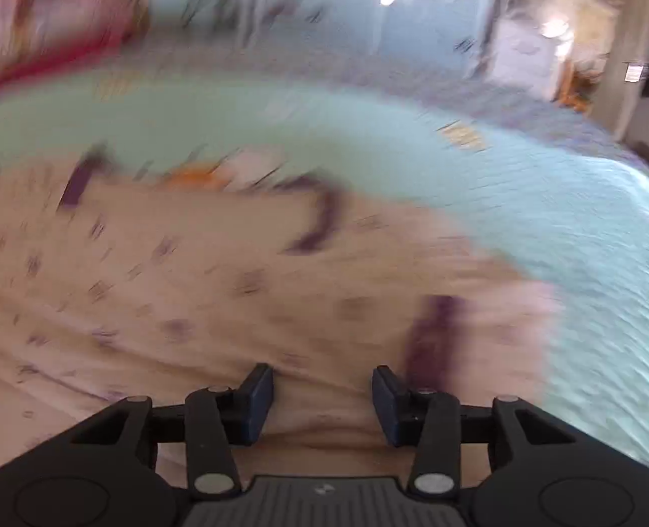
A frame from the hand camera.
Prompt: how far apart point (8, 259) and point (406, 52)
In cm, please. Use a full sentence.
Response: Point (8, 259) and point (406, 52) are 225.2 centimetres apart.

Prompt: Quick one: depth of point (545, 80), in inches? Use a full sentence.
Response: The z-distance from the camera to point (545, 80) is 84.5 inches.

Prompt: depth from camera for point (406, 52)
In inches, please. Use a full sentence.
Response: In camera coordinates, point (406, 52) has a depth of 76.3 inches.

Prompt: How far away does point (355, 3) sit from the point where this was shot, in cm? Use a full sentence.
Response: Seen from the camera, point (355, 3) lies at a depth of 175.5 centimetres.

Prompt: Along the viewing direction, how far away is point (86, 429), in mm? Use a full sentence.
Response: The camera is separated from point (86, 429) by 67 millimetres.

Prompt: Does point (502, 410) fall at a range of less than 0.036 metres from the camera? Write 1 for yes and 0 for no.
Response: 0

